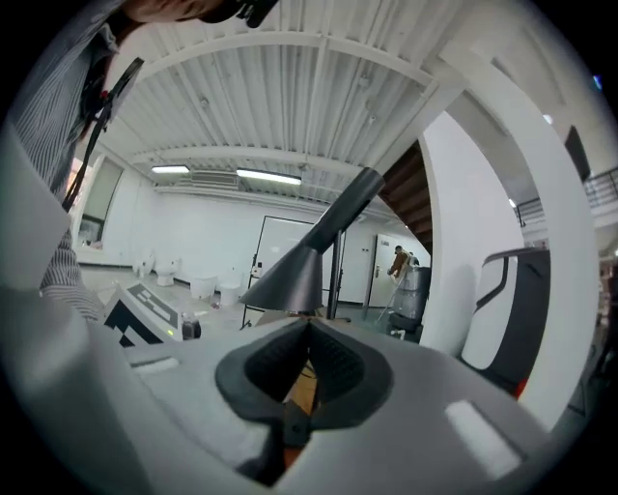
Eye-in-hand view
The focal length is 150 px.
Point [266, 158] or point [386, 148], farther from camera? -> Point [266, 158] is the more distant one.
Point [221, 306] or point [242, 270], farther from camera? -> Point [242, 270] is the more distant one.
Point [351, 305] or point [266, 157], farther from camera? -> Point [351, 305] is the more distant one.
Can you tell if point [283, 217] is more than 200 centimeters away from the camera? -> yes
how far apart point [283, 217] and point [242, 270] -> ~170 centimeters
